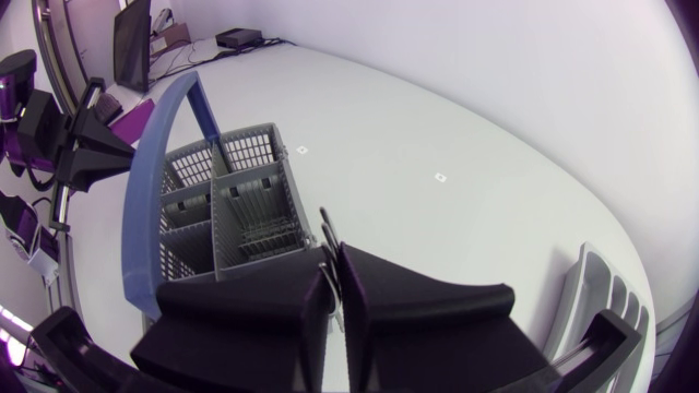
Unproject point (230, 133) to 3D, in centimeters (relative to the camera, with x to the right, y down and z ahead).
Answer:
(-12.6, -5.8, 26.6)

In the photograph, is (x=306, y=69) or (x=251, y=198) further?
(x=306, y=69)

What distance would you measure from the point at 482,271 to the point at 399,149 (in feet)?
0.805

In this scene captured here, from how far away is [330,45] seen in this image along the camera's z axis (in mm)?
728

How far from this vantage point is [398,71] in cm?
62.4

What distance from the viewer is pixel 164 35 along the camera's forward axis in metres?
1.407

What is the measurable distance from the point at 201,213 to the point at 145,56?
2.512ft

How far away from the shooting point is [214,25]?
1.184 m

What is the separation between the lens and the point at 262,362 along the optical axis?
0.032 metres

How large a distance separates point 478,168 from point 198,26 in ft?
6.526

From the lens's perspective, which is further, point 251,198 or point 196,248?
point 251,198

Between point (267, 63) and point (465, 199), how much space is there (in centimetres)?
68.6

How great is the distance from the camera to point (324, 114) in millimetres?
494

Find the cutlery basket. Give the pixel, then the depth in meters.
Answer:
(246, 218), 0.274 meters

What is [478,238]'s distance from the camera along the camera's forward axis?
0.303 m

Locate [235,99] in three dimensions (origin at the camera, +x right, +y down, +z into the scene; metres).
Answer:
(-0.257, -0.208, 0.552)

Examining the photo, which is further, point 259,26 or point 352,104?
point 259,26

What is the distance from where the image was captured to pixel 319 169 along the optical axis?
39.0cm
